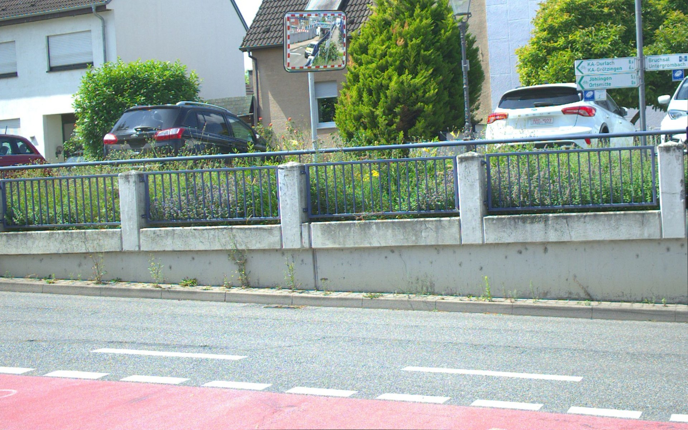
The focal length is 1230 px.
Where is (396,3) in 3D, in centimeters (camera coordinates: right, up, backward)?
(151, 562, -3352)

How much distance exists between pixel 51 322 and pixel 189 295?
11.8 feet

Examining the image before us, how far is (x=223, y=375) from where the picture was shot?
9.92 m

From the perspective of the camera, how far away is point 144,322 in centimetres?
1379

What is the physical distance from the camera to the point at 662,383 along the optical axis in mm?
10042

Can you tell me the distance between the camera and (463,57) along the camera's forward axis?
33.4 m

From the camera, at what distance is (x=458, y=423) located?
8154mm

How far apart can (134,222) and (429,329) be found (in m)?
6.02

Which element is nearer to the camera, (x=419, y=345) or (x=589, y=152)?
(x=419, y=345)

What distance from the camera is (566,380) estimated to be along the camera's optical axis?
1005cm

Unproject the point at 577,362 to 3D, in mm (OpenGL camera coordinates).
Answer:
(2130, -1362, -11103)

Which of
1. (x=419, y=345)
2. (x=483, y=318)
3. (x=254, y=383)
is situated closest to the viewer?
(x=254, y=383)

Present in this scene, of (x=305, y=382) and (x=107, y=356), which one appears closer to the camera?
(x=305, y=382)

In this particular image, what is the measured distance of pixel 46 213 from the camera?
18.7 meters

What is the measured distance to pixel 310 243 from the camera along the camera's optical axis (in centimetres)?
1688

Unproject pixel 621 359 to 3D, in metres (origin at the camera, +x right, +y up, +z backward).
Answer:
(2.61, -1.38, -11.46)

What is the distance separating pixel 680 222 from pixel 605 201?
1020 mm

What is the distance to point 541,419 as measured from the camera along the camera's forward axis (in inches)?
330

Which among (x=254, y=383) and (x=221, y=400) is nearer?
(x=221, y=400)

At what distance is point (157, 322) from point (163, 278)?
166 inches

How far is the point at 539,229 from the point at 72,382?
25.9ft

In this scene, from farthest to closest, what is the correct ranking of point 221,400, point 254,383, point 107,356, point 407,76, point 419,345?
point 407,76 → point 419,345 → point 107,356 → point 254,383 → point 221,400

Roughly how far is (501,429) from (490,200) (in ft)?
26.8
